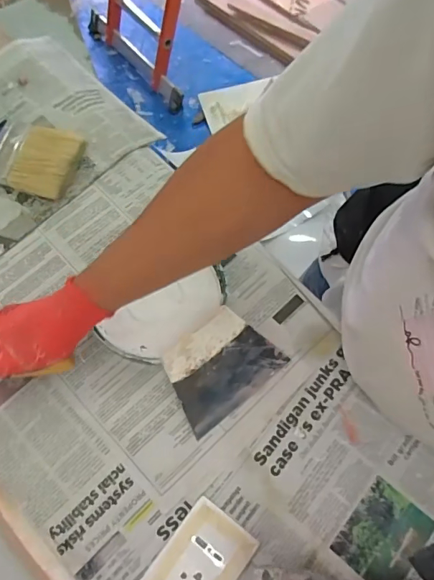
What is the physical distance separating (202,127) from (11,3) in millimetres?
817

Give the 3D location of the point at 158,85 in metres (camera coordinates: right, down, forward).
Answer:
(-0.252, -0.819, 1.787)

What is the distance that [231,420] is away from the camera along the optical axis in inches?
18.71

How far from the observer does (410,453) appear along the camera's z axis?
1.576ft

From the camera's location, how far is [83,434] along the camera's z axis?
0.45 metres

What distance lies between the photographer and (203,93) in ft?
6.00

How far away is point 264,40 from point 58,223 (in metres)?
1.74

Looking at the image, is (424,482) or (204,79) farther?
(204,79)

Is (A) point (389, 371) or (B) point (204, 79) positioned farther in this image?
(B) point (204, 79)

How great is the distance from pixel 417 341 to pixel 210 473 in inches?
9.99

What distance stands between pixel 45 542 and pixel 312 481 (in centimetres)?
29.1

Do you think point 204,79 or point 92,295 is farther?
point 204,79

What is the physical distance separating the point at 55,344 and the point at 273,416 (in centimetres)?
25.5

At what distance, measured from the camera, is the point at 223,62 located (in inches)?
76.32

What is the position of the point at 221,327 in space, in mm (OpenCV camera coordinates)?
(2, 47, 498)

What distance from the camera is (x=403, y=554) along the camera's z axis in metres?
0.44

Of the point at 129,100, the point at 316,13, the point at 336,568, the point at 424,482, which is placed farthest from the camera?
the point at 316,13

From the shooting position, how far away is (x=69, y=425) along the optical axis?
455 millimetres

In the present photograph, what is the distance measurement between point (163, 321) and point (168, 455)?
0.16 metres

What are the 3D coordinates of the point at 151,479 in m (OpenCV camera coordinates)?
(-0.074, 0.209, 0.441)

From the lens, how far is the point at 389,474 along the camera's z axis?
0.47 m

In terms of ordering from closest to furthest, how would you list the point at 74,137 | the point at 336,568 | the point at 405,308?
the point at 405,308
the point at 336,568
the point at 74,137

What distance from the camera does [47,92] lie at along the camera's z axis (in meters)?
0.63
